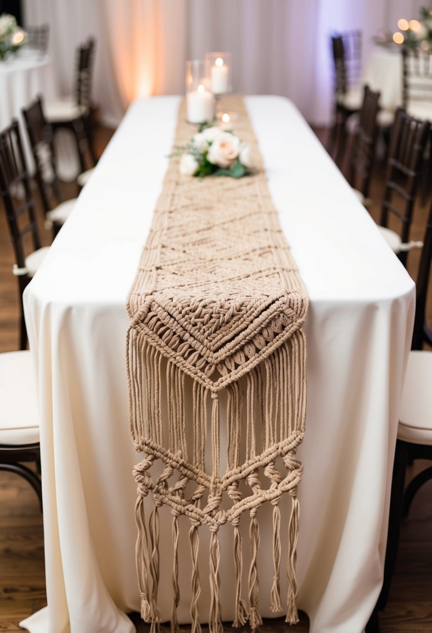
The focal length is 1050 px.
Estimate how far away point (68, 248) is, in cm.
290.9
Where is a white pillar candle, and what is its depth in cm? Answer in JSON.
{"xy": [200, 105], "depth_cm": 388.1}
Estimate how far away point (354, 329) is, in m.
2.613
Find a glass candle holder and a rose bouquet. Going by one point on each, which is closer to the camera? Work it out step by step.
Glass candle holder: pixel (198, 93), depth ≈ 387.7 cm
Rose bouquet: pixel (214, 154), depth ≈ 343.3 cm
Comparison: 343.3 < 387.7
Closer: rose bouquet
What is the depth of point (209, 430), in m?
2.712
